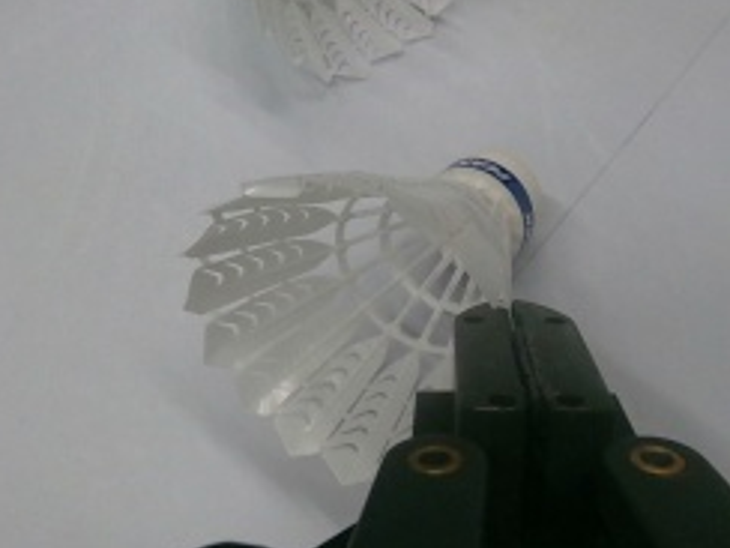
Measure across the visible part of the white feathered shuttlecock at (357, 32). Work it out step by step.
Physical span ≈ 5.3 cm
Opposite edges: (267, 32), (432, 32)
Span in the image = 432 − 267 = 165 px
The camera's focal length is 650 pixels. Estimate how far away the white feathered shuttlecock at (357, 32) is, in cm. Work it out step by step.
Depth = focal length × physical span ÷ span in the image = 650 × 5.3 ÷ 165 = 20.9 cm
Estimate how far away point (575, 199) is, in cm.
16.9
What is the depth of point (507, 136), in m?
0.180
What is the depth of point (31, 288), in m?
0.176
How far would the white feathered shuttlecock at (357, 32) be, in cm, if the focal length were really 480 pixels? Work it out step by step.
Depth = focal length × physical span ÷ span in the image = 480 × 5.3 ÷ 165 = 15.4 cm
